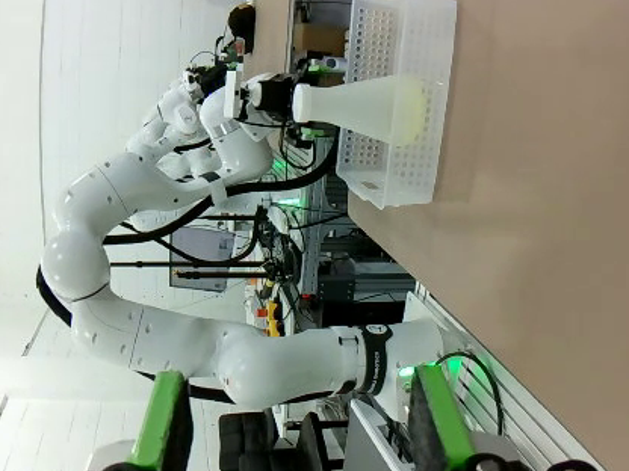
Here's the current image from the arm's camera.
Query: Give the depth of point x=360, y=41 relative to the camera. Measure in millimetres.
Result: roughly 808 mm
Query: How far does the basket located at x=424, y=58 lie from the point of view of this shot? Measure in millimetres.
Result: roughly 640 mm
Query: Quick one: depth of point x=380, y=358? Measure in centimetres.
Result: roughly 89.3 cm
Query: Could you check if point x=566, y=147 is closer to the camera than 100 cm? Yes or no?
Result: yes
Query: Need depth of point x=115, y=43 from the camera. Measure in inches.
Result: roughly 153.0 in
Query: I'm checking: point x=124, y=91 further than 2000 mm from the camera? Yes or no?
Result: yes
